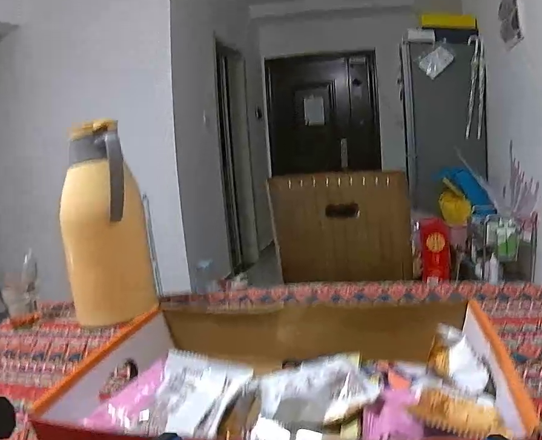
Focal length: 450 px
Report the depth value at the spot at pixel (297, 76). Measure in centimetres. Number only. 479
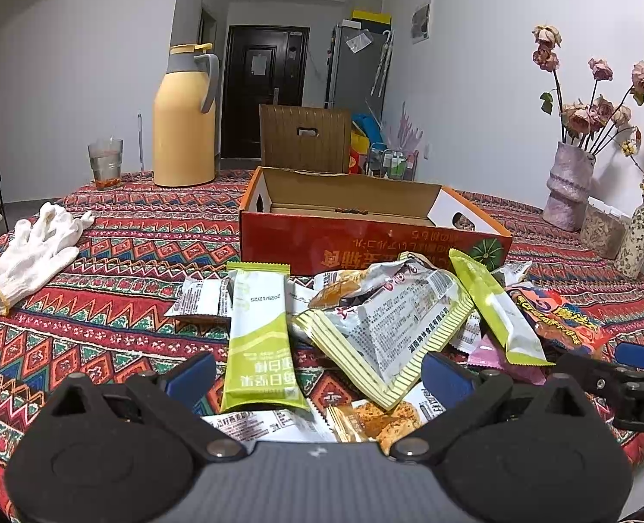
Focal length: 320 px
Report the depth value at the spot at pixel (532, 336). Measure in centimetres. Number only. 22
